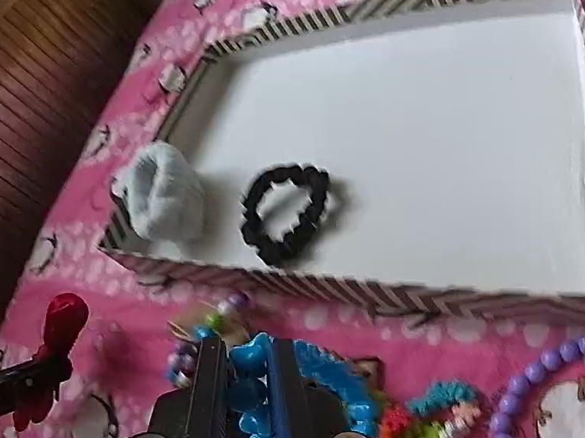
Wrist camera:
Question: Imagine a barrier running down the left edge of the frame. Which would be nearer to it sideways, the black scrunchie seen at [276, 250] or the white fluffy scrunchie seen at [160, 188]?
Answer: The white fluffy scrunchie

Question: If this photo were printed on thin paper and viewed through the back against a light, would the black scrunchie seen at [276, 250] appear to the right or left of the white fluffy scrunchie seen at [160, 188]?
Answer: Left

